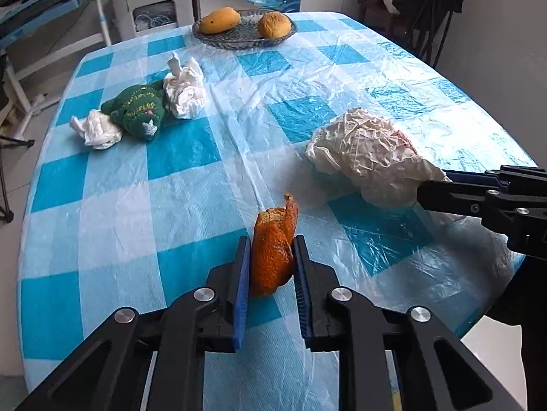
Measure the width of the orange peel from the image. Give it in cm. 1.7 centimeters
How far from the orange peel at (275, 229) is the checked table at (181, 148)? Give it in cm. 10.8 centimeters
